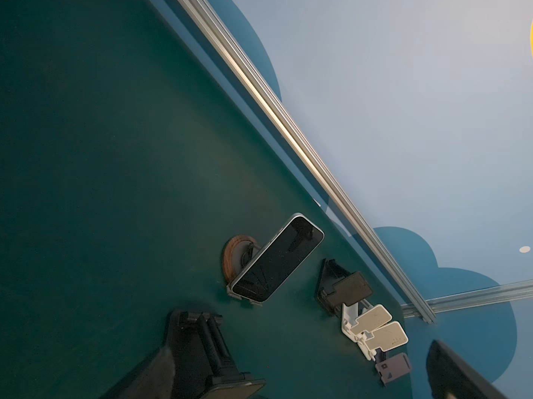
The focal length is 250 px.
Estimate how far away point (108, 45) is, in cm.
34.5
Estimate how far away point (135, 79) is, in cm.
36.0
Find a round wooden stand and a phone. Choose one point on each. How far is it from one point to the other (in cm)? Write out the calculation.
Round wooden stand: pixel (235, 256), depth ≈ 38.2 cm
Phone: pixel (277, 260), depth ≈ 35.7 cm
Gap in the image plane ≈ 6.5 cm
Depth gap = 38.2 - 35.7 = 2.5 cm
Straight-line distance = sqrt(gap in the image plane^2 + depth gap^2) = sqrt(6.5^2 + 2.5^2) = 7.0 cm
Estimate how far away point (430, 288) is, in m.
0.830
